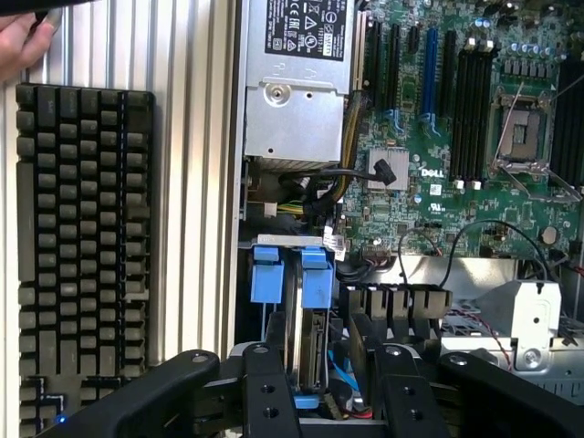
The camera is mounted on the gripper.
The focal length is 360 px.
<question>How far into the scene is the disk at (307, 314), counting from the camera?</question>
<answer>~0.256 m</answer>
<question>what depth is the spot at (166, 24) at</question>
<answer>~0.372 m</answer>
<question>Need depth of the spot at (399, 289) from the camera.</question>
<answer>~0.333 m</answer>
